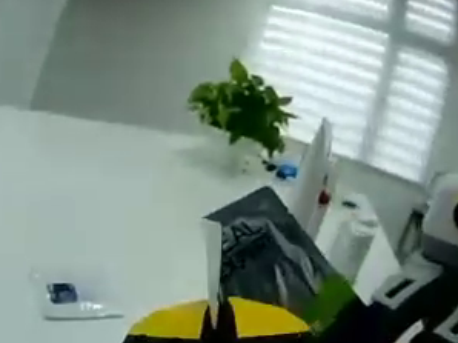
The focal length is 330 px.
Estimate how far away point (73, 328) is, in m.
0.189
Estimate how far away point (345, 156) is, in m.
2.345
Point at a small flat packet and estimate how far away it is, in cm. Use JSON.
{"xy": [73, 299], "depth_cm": 22.0}
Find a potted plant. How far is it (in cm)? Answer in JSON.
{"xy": [242, 105], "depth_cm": 104.2}
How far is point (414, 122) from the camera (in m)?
2.150
